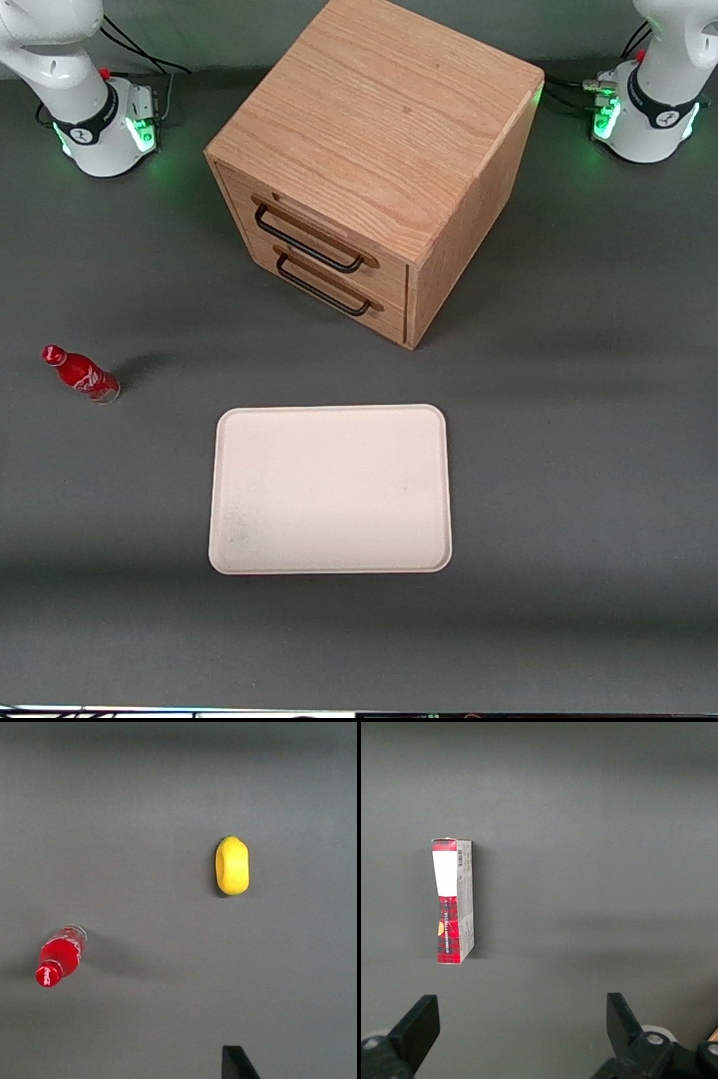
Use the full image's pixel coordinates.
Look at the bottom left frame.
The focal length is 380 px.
(1) Let me know whether the yellow lemon at pixel (234, 866) exceeds 10 centimeters in width. Answer yes or no.
Solution: no
(2) Compute the depth of the yellow lemon at pixel (234, 866) in camera coordinates.
Solution: Along the camera's viewing axis, the yellow lemon at pixel (234, 866) is 54.6 centimeters out.
(3) From the image, estimate how long the yellow lemon at pixel (234, 866) really is.
Solution: Tip to tip, the yellow lemon at pixel (234, 866) measures about 8.8 centimeters.
